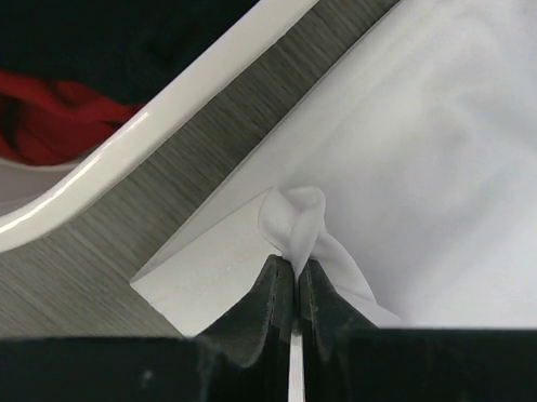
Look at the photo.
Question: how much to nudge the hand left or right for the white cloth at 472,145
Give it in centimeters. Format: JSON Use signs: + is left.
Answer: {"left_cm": -8.2}

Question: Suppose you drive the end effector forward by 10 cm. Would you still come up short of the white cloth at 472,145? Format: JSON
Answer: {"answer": false}

